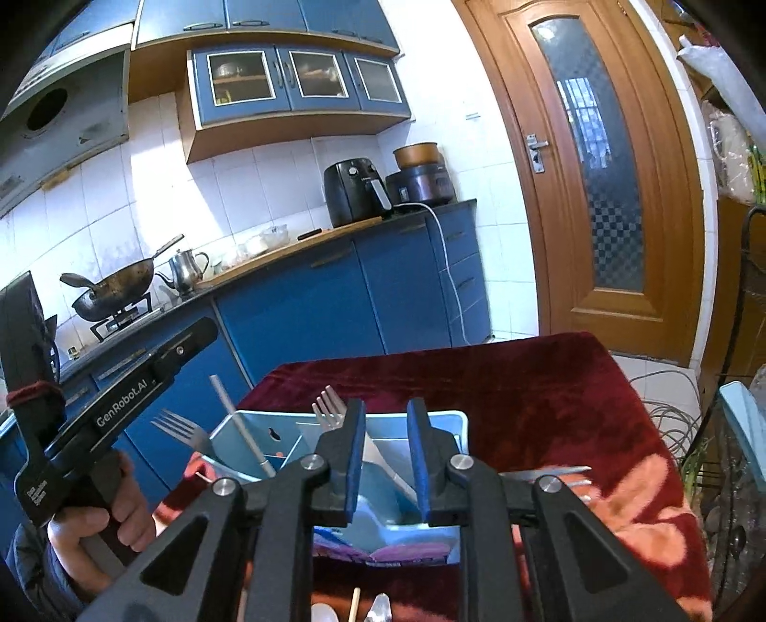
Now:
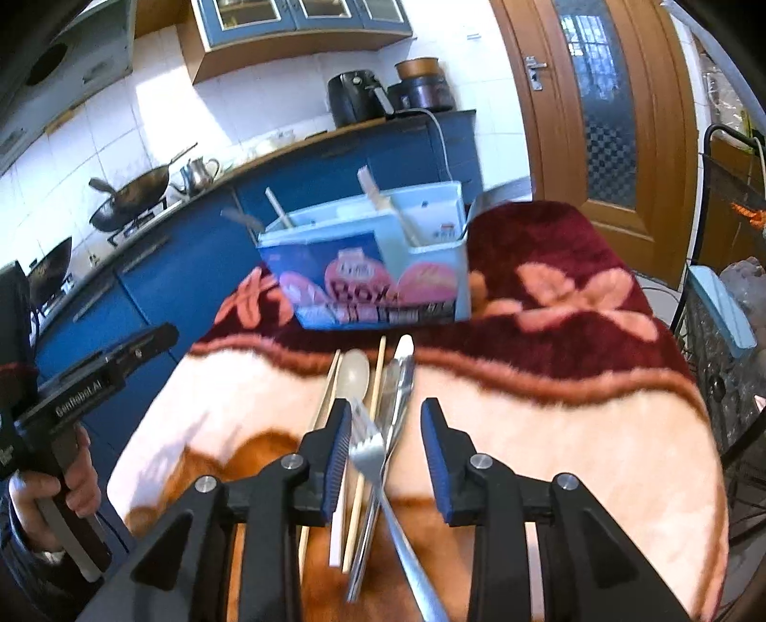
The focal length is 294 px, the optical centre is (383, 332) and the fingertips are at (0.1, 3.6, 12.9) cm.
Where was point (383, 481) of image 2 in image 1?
out of view
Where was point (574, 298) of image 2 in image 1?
[597, 509]
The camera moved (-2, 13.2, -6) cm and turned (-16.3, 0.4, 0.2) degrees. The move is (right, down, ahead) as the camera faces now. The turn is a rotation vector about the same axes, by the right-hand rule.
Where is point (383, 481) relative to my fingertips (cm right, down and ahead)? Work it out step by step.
Same point in image 1: out of view, so can't triangulate
Depth by eye ≈ 16.6 cm
Right of the camera ≈ 0.0 cm
Down from the camera ≈ 9.3 cm
Offset = (right, down, depth) - fingertips = (0.0, 9.3, 16.6) - (0.1, 3.6, 12.9) = (-0.1, 5.7, 3.7) cm
If I closed now, would that point be between the fingertips? no
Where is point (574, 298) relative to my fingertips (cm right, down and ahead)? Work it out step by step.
Same point in image 1: (597, 509)
Lens distortion: too large to triangulate
Depth by eye ≈ 25.9 cm
Right of the camera ≈ 19.8 cm
Down from the camera ≈ -3.5 cm
Offset = (right, down, depth) - fingertips = (19.8, -3.5, 25.9) - (0.1, 3.6, 12.9) = (19.7, -7.1, 13.0) cm
If I closed now, would that point be between the fingertips? no
